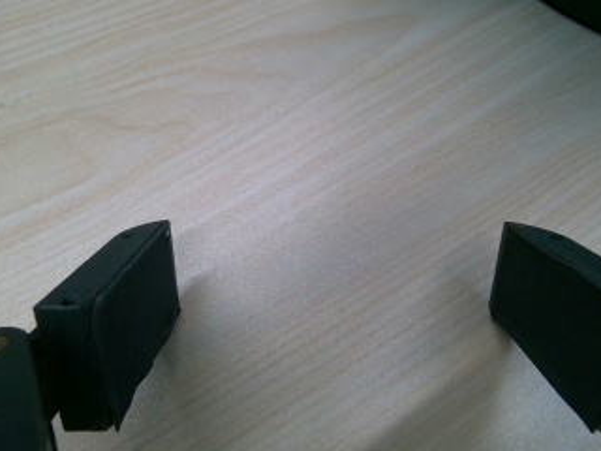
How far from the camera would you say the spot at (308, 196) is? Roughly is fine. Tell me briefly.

From the viewpoint of this photo, the spot at (308, 196) is 12 centimeters away.

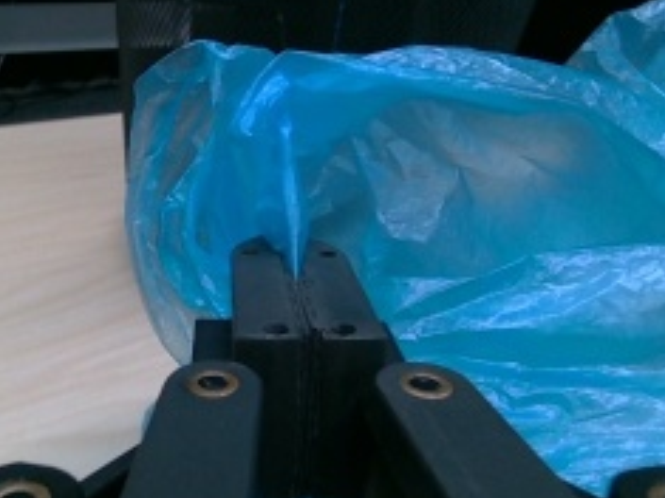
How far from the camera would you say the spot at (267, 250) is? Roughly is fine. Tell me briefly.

From the viewpoint of this photo, the spot at (267, 250) is 12 centimeters away.

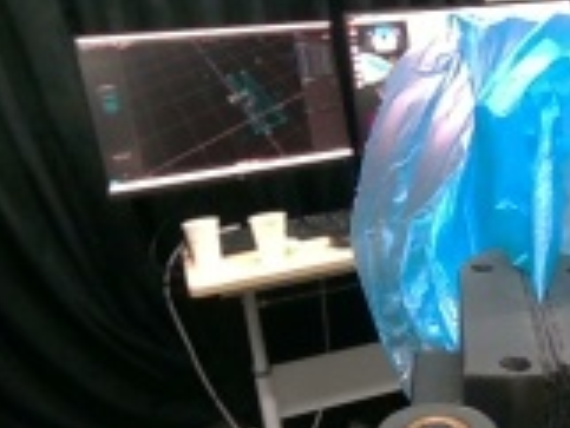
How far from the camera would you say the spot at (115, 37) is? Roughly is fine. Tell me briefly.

From the viewpoint of this photo, the spot at (115, 37) is 188 centimeters away.

